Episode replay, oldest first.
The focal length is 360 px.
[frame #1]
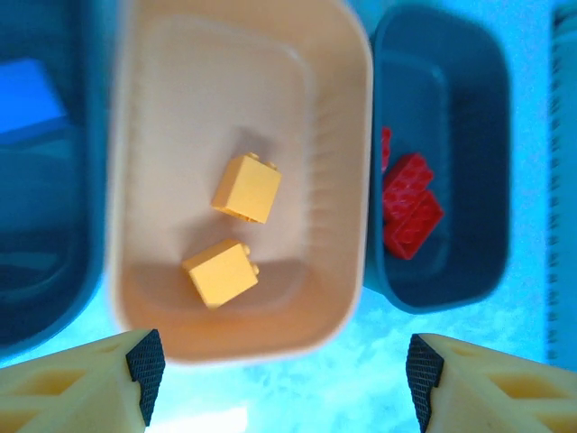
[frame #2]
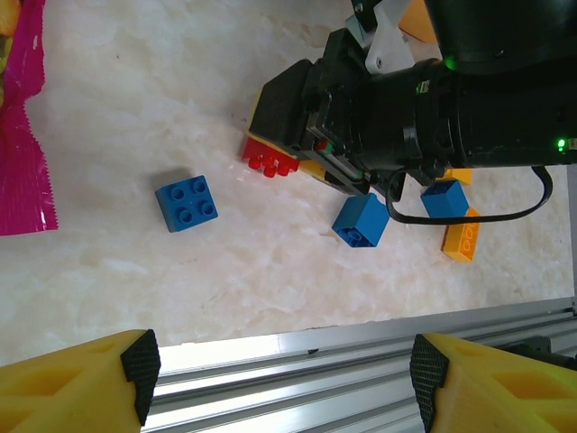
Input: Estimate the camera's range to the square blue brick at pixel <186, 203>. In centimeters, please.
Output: 24.1
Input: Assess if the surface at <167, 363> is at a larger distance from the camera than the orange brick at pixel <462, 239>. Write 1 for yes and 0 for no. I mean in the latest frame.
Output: 0
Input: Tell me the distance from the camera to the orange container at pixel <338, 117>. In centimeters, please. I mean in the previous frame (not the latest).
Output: 27.7
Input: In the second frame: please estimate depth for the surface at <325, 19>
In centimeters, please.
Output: 34.9
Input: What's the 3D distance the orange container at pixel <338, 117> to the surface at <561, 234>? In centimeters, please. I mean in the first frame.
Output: 46.5
